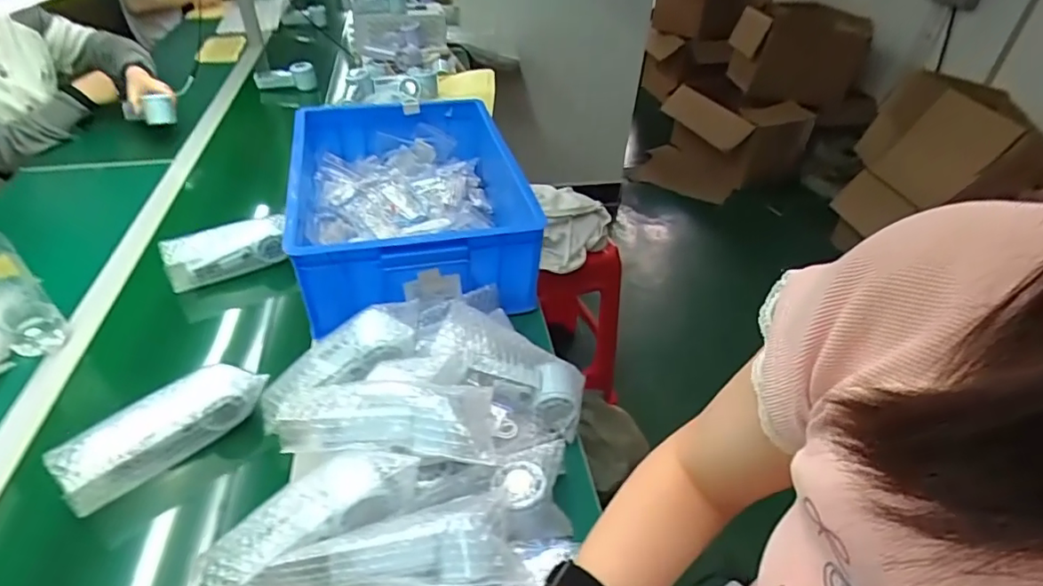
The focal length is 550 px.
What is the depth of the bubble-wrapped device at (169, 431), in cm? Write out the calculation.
Opposite edges: (61, 490), (266, 374)
True size ≈ 26.9 cm
Size in the image = sqrt((266 - 61)^2 + (490 - 374)^2) = 236 px
Distance = focal length * true size / size in the image = 550 * 26.9 / 236 = 62.7 cm
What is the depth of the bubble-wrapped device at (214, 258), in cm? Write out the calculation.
Opposite edges: (163, 266), (282, 235)
True size ≈ 19.9 cm
Size in the image = sqrt((282 - 163)^2 + (266 - 235)^2) = 123 px
Distance = focal length * true size / size in the image = 550 * 19.9 / 123 = 89.0 cm
